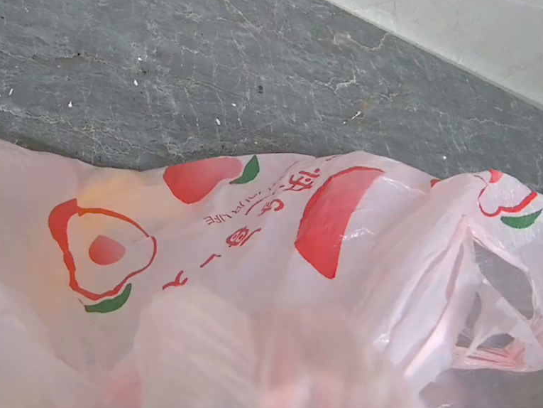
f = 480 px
the surface at (430,158) distance from lens	52cm.
the surface at (473,79) distance from lens	65cm.
more remote of the surface at (287,63) and the surface at (192,72)	The surface at (287,63).
foreground pick, the surface at (170,120) vs the surface at (47,116)	The surface at (47,116).
depth of the surface at (150,162)	34cm.
the surface at (192,72) to the surface at (430,158) dist	27cm.
